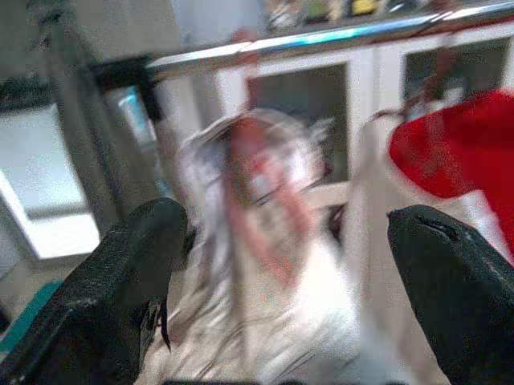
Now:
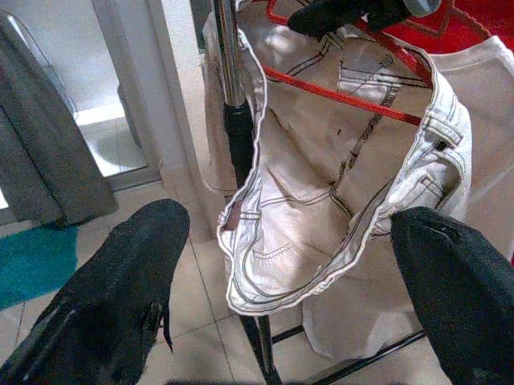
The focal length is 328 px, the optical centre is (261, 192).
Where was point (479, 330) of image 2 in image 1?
on the gripper
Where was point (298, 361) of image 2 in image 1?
out of view
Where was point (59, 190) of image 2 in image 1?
hidden
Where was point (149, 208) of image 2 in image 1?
on the gripper
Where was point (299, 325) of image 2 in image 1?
out of view
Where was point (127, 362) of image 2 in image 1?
on the gripper
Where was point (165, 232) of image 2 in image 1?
on the gripper
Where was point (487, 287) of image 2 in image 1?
on the gripper
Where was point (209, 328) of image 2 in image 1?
out of view
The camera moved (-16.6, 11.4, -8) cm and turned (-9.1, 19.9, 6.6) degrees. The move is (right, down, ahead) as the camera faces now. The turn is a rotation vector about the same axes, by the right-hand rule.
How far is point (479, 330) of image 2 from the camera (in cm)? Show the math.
Match in image 1: it moves with the camera, so can't triangulate
Estimated depth ≈ 6.7 cm
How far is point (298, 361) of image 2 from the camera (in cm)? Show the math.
Match in image 1: out of view, so can't triangulate
Estimated depth ≈ 86.5 cm
